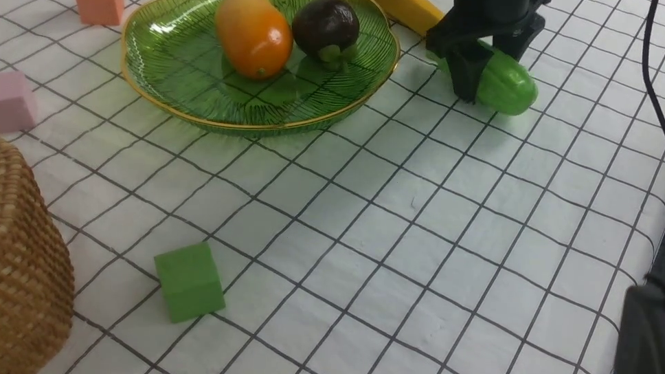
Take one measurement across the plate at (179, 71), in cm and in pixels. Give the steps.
True span ≈ 25.3 cm
Opposite edges: (122, 58), (399, 47)
Apparent span = √((399 - 122)² + (58 - 47)²) = 277 px
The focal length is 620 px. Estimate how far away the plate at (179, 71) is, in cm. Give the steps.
Depth = focal length × true span / apparent span = 620 × 25.3 / 277 = 56.6 cm
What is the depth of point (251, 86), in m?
0.595
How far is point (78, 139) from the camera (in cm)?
53.4
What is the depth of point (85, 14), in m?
0.639
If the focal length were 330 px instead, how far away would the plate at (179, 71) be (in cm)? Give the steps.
Depth = focal length × true span / apparent span = 330 × 25.3 / 277 = 30.1 cm
